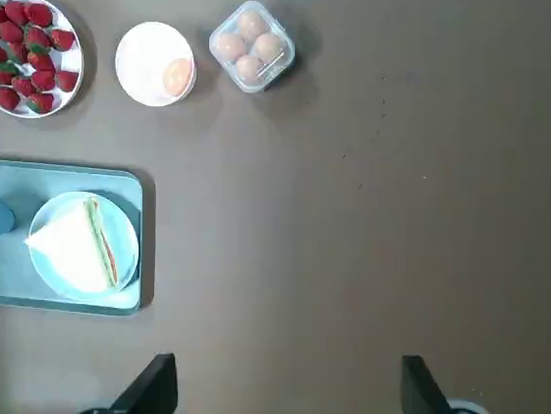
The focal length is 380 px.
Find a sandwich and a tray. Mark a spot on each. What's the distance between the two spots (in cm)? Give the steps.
Sandwich: at (74, 244), depth ~ 59.0 cm
Tray: at (27, 185), depth ~ 63.5 cm
Gap across the image ~ 14.6 cm
Depth gap = 63.5 - 59.0 = 4.5 cm
Straight-line distance = sqrt(gap across the image**2 + depth gap**2) = sqrt(14.6**2 + 4.5**2) = 15.3 cm
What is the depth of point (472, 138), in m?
0.60
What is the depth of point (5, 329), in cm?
68.1
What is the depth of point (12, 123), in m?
0.62
